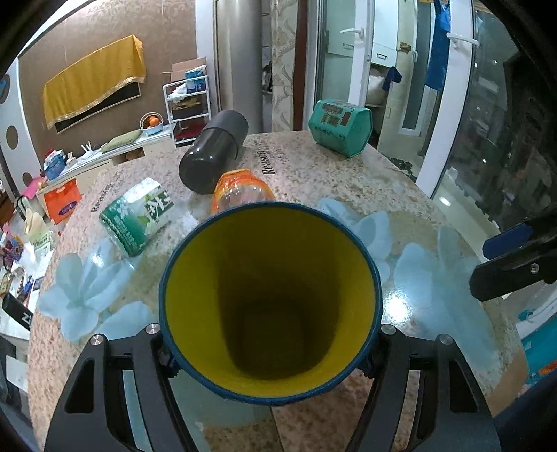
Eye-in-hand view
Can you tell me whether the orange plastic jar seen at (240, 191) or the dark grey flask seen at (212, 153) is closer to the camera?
the orange plastic jar
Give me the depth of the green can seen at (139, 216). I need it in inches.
7.5 in
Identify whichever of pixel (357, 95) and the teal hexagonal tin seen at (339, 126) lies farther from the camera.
pixel (357, 95)
